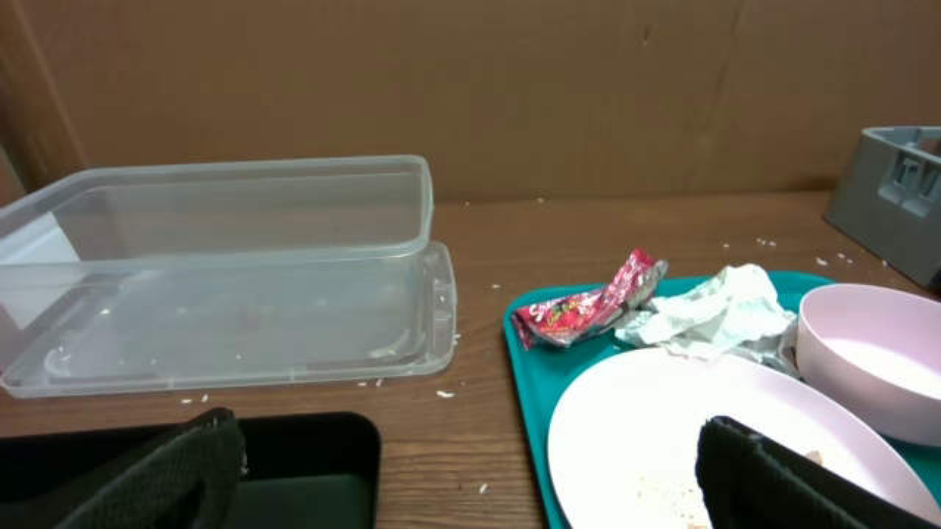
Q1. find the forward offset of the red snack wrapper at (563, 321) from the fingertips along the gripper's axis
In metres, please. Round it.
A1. 0.24 m

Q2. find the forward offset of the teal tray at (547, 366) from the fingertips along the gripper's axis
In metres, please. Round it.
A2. 0.21 m

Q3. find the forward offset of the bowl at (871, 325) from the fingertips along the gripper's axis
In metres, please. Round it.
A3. 0.22 m

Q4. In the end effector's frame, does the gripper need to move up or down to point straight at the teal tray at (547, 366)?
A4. down

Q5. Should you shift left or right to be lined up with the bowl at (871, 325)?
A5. right

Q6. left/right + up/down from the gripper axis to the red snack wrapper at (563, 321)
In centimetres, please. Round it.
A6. 7 cm to the right, then 13 cm down

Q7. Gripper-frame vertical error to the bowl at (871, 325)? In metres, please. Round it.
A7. 0.12 m down

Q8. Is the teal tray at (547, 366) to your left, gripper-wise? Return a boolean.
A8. false

